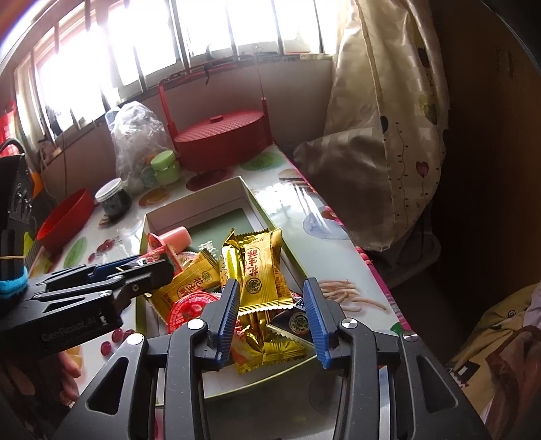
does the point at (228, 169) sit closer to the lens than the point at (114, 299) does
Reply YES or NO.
NO

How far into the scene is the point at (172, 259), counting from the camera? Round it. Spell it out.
seven inches

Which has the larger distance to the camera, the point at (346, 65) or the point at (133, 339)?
the point at (346, 65)

